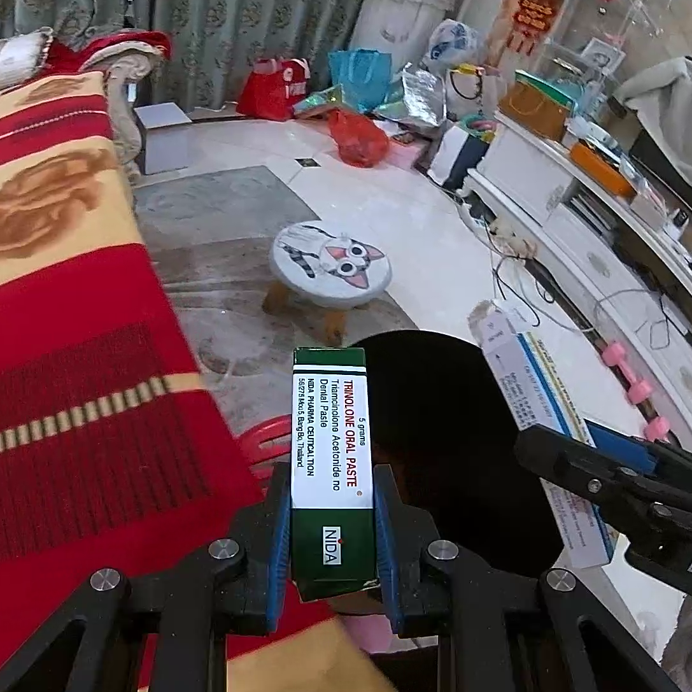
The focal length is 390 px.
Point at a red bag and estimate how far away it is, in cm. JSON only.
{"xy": [358, 137], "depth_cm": 146.1}
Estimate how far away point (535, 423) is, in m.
0.14
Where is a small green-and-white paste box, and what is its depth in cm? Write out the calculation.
Position in the image: (334, 469)
Edge pixels: (289, 475), (373, 471)
Apparent size = sqrt((373 - 289)^2 + (475 - 471)^2) = 84 px
True size: about 2.4 cm
Depth = focal length * true size / apparent size = 390 * 2.4 / 84 = 11.1 cm
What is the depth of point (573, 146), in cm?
100.5
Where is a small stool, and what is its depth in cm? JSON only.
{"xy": [330, 265], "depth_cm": 79.8}
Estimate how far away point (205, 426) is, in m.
0.20
